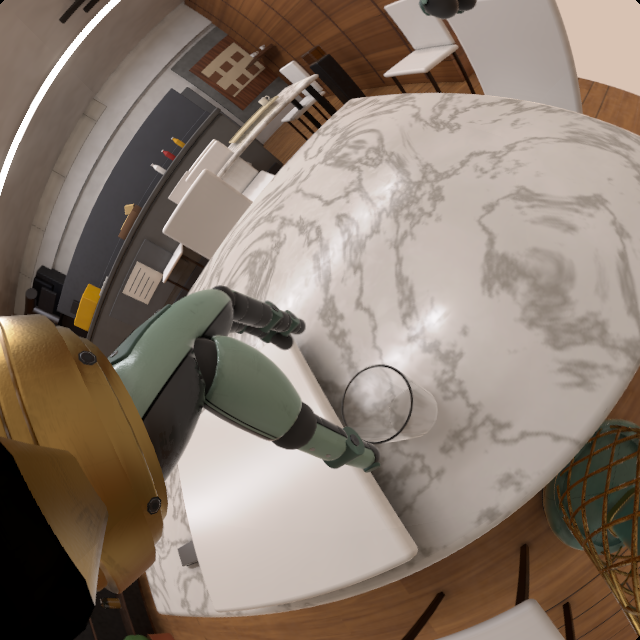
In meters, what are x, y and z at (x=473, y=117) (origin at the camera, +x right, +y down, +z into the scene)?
(0.288, -0.380, 0.350)

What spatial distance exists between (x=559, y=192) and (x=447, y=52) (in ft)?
6.109

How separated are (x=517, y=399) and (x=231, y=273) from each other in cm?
69.6

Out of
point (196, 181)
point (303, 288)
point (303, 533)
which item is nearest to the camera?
point (303, 533)

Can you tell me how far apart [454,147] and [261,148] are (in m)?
3.036

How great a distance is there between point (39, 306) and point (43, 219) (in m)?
1.631

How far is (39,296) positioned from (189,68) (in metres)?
4.971

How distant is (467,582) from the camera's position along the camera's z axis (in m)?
0.536

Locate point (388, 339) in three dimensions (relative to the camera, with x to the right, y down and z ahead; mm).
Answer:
(84, 24, 325)

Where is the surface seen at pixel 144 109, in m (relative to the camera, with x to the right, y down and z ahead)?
(-2.947, -3.535, 2.880)

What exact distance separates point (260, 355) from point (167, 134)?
13.332ft

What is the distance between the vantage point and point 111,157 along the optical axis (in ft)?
10.127

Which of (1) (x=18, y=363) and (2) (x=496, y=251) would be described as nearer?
(1) (x=18, y=363)

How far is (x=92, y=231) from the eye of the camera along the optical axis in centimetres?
280.3

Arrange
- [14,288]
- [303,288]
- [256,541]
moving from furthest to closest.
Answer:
1. [14,288]
2. [303,288]
3. [256,541]

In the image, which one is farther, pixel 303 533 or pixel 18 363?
pixel 303 533

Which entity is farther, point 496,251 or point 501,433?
point 496,251

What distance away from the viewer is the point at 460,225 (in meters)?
0.310

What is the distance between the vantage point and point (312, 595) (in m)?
0.177

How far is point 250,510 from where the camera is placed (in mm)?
274

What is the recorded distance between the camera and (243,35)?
8.014 ft

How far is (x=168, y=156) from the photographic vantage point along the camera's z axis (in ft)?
8.354

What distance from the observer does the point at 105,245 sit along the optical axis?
9.925ft
